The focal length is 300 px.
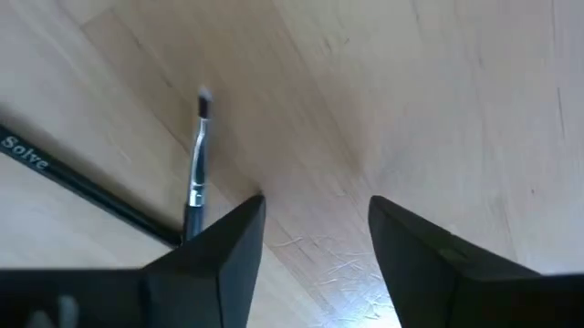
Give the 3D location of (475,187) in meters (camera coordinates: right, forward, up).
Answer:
(0.074, 0.117, -0.009)

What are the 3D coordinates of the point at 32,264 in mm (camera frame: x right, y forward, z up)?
(-89, 101, -35)

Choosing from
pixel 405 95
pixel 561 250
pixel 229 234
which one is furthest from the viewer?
pixel 561 250

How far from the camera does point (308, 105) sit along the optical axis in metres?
0.091

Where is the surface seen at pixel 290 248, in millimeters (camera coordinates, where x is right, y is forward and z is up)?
(0, 116, -33)

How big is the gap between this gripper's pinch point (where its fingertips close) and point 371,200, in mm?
20

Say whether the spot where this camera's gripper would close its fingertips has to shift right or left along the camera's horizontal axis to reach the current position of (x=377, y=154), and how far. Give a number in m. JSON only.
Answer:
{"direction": "right", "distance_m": 0.020}

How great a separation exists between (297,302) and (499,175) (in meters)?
0.100

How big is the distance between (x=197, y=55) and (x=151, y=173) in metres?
0.040

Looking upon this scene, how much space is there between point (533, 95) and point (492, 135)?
0.018 metres

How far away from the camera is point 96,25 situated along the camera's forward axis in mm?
72

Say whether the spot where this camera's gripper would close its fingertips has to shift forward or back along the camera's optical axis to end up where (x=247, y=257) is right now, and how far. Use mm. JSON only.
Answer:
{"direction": "back", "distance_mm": 32}

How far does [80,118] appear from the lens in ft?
0.269

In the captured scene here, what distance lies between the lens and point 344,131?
9.7 cm

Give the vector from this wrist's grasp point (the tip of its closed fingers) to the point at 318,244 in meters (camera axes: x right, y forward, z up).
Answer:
(0.001, 0.009, -0.014)

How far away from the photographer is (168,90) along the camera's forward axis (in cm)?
8.2

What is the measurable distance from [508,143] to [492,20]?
0.047 m

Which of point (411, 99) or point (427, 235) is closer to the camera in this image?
point (427, 235)

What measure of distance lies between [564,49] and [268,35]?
9.6cm

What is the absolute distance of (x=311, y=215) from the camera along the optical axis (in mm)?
111

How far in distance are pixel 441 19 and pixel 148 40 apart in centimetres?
8.1

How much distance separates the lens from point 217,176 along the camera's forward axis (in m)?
0.097

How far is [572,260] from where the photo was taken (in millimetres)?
148

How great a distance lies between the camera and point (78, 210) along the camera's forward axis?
0.094 m

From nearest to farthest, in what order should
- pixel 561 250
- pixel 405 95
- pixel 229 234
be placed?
pixel 229 234, pixel 405 95, pixel 561 250

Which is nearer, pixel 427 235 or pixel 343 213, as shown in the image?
pixel 427 235

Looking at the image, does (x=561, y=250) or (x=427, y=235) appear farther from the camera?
(x=561, y=250)
